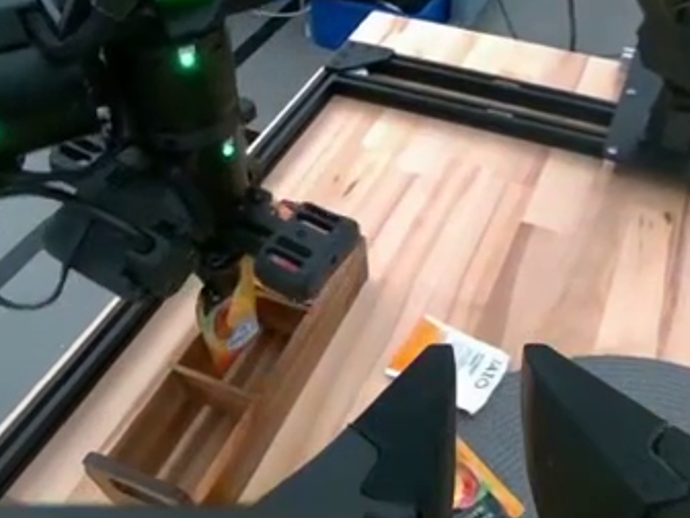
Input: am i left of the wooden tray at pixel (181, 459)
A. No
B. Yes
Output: A
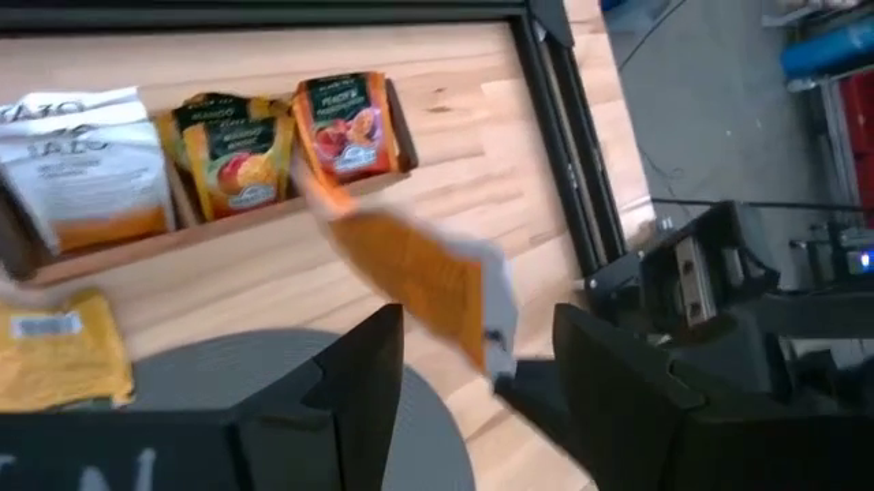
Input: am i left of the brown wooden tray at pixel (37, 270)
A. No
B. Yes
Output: A
